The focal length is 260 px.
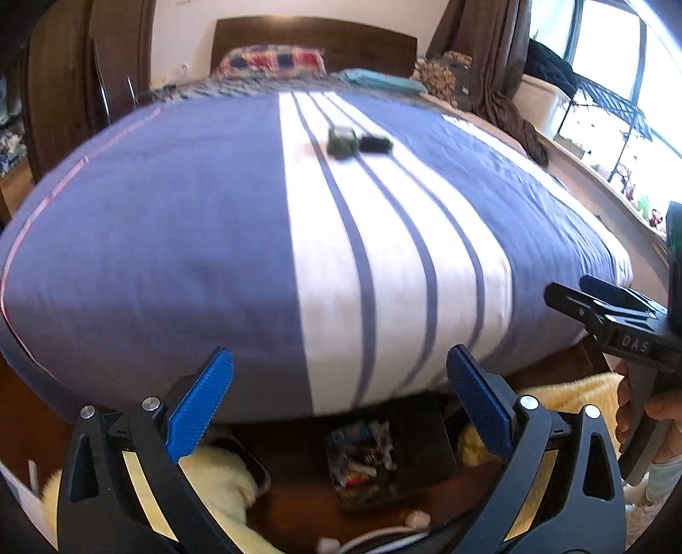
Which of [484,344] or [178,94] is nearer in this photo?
[484,344]

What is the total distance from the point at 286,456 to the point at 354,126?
70.1 cm

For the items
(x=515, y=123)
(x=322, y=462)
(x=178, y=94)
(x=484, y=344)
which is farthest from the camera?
(x=515, y=123)

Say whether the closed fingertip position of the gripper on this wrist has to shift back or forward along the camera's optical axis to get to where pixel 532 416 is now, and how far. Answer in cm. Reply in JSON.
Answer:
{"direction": "back", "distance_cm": 7.7}

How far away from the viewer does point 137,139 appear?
1.146ft

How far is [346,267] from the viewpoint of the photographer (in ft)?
0.612

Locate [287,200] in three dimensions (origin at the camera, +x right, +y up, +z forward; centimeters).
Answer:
(-5.1, 6.9, 23.2)

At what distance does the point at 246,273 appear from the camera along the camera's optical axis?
17.1 centimetres

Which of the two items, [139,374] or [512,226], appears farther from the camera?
[512,226]

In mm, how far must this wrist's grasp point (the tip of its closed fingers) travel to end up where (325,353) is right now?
56

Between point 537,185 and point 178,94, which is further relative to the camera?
point 178,94

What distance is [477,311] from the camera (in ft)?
0.682

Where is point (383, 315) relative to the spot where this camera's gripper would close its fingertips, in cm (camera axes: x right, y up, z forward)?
(3.0, 0.5, 5.5)

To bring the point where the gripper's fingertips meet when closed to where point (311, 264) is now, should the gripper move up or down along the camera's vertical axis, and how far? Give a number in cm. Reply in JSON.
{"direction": "up", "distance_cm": 4.2}

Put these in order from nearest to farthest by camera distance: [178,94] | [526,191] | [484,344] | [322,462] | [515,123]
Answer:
[484,344] < [526,191] < [322,462] < [178,94] < [515,123]

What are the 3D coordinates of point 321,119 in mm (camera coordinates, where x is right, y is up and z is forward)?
(-43, 320, 476)

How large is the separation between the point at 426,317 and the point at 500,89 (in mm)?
1660

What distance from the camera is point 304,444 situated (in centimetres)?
49.0

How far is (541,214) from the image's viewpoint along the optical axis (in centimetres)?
31.1

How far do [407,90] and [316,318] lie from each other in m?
1.712

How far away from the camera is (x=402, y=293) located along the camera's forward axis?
0.618 ft

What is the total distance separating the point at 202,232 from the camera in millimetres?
187

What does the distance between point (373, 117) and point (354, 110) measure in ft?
0.246

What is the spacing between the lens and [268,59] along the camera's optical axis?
3.514ft

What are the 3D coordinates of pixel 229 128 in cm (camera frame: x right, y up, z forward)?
(-20.0, 25.9, 38.4)

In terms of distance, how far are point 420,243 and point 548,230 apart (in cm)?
24.4
